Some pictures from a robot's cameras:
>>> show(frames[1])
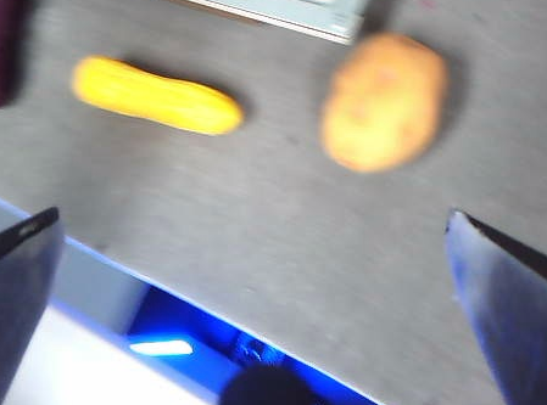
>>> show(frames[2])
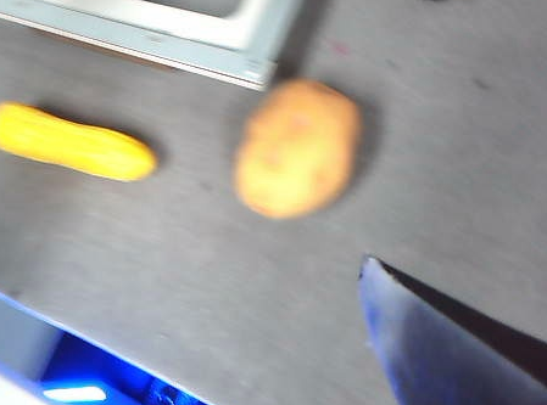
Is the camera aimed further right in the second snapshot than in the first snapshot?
yes
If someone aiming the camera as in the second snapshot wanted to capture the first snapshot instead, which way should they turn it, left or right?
left
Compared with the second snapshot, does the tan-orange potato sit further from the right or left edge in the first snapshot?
left
